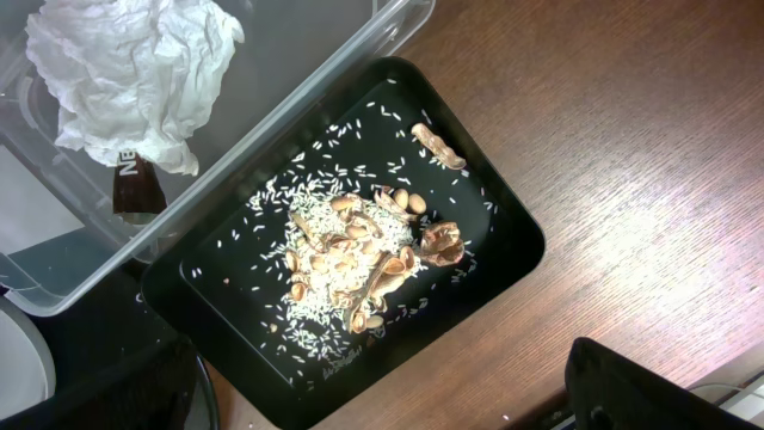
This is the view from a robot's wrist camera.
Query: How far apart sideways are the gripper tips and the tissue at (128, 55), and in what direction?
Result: 157 mm left
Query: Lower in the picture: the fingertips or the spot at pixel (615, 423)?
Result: the spot at pixel (615, 423)
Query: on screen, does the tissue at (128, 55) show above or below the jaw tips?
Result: above
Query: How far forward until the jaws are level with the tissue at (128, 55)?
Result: 185 mm
